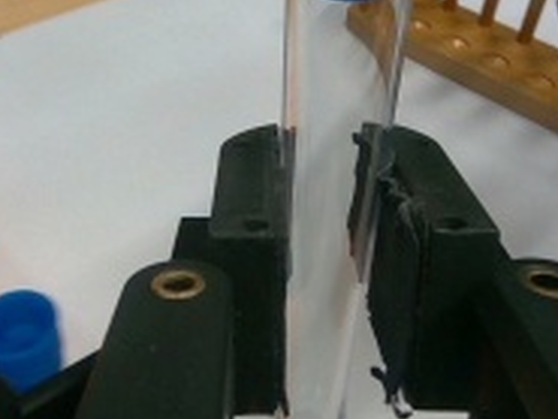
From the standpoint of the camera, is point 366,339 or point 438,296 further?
point 366,339

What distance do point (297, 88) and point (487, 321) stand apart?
33 millimetres

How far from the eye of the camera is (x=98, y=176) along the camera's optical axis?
0.329 meters

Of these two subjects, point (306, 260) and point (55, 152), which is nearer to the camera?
point (306, 260)

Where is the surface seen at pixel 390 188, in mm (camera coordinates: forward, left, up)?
(84, -14, 3)

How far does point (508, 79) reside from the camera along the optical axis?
1.300 ft

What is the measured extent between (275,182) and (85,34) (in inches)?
14.91

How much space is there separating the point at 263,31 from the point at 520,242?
226mm

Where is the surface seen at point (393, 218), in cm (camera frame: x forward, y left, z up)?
(8.3, -1.4, -0.1)

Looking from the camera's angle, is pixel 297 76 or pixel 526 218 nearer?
pixel 297 76

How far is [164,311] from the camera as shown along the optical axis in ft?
0.220

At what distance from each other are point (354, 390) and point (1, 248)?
0.165 metres

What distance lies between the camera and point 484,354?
7.8 cm

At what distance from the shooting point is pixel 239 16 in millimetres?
457

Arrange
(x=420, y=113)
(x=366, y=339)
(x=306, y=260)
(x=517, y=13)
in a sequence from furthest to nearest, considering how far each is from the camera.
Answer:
(x=517, y=13) > (x=420, y=113) > (x=366, y=339) > (x=306, y=260)

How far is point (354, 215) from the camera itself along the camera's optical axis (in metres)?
0.081

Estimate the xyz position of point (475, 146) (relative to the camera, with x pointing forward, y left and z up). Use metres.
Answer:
(0.371, -0.111, 0.036)

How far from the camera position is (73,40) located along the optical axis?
0.417 meters

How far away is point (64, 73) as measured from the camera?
0.391 meters

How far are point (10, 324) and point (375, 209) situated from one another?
80mm

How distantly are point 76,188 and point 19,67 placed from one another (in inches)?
4.66

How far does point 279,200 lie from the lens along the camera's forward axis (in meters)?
0.083

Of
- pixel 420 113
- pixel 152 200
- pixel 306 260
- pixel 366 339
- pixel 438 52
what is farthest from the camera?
pixel 438 52
